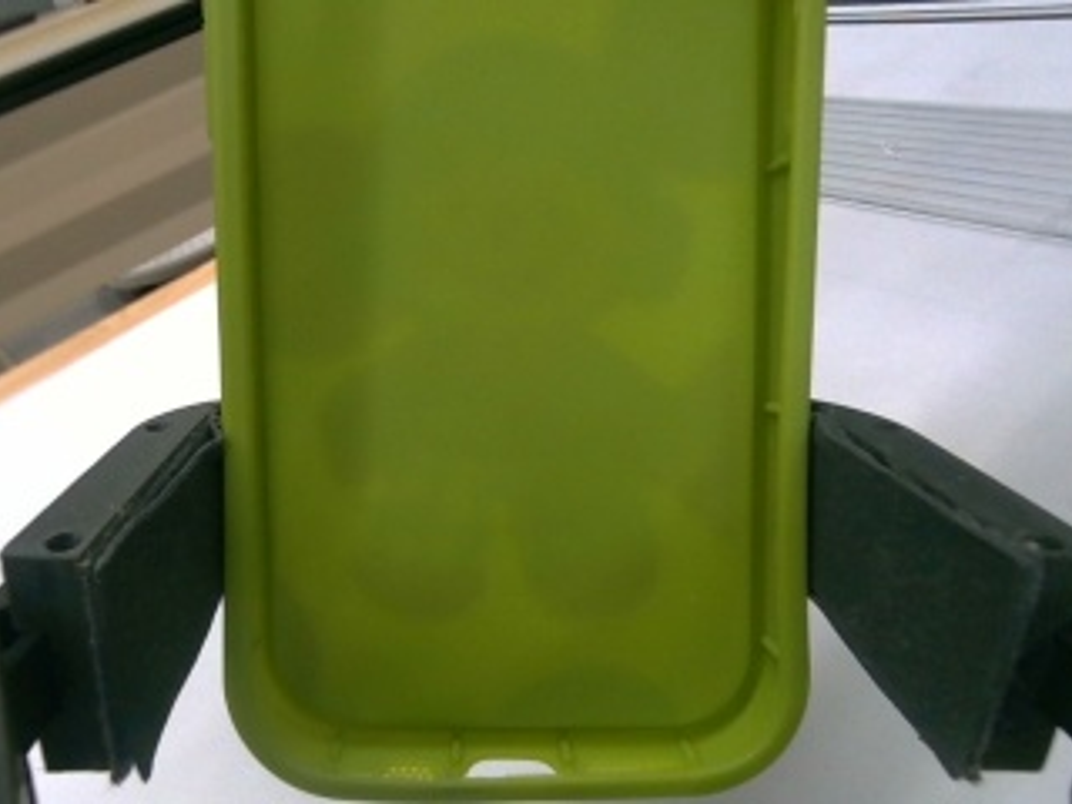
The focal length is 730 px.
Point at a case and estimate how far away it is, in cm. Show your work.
Pixel: (514, 386)
Endpoints: (226, 400), (805, 400)
Size in pixels = 805 − 226 = 579 px
True size ≈ 6.9 cm
Distance = focal length × true size / size in pixels = 730 × 6.9 / 579 = 8.7 cm
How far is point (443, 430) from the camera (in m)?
0.093
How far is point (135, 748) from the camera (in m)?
0.067
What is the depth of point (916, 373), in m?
0.213
